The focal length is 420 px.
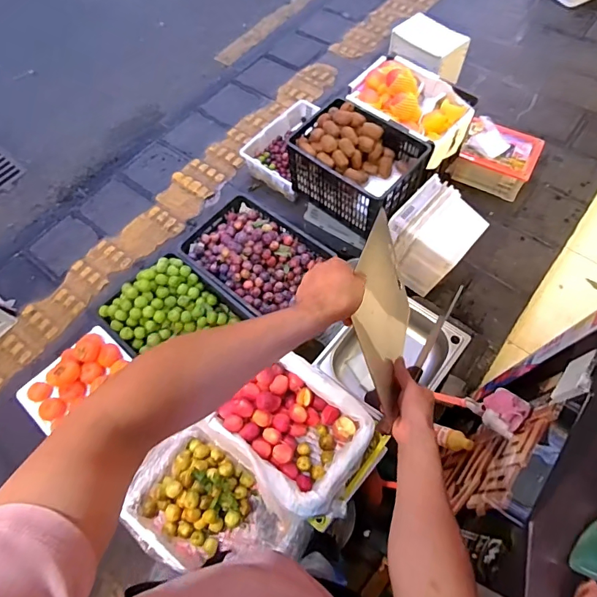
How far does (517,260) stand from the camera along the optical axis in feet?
5.437

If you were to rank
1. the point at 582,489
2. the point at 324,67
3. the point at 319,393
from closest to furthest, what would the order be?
the point at 582,489, the point at 319,393, the point at 324,67

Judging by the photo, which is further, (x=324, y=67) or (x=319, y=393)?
(x=324, y=67)

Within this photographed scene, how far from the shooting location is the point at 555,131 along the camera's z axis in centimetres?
204.4

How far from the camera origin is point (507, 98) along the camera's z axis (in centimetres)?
219.4

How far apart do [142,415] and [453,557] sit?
0.388m

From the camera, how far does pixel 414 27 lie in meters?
2.077

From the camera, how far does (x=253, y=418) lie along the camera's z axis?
107.2 cm

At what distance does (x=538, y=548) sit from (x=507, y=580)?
64mm

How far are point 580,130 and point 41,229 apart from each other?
2.702 meters

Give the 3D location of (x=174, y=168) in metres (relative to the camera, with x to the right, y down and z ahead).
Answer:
(-0.656, -0.685, 2.206)

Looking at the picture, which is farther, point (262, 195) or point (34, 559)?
point (262, 195)

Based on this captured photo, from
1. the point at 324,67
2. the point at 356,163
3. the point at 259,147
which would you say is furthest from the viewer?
the point at 324,67

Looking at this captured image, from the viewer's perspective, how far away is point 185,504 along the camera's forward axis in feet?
3.394

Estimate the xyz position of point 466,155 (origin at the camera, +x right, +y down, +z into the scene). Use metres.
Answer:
(0.759, -0.646, 1.885)

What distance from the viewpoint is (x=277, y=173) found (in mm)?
1970

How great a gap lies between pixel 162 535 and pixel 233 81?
2.412 meters

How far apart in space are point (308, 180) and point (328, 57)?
124.4 cm

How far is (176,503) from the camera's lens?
3.450 ft

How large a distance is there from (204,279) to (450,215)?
895 mm

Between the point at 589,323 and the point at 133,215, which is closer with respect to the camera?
the point at 589,323

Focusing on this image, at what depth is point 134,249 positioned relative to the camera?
6.556 feet

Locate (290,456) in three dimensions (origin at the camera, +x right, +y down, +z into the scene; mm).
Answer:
(-21, 398, 1049)
